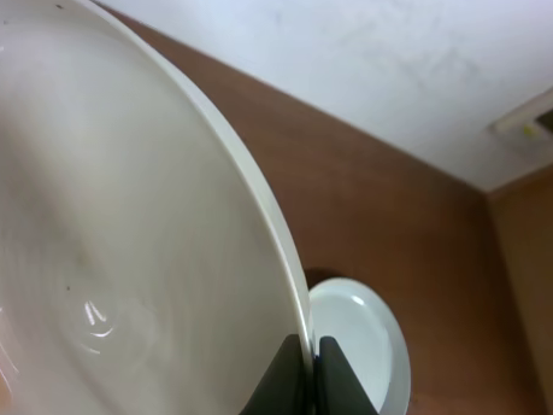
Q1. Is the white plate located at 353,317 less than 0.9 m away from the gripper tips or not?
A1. Yep.

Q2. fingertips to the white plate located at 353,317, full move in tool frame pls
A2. 0.052 m right; 0.243 m down; 0.307 m forward.

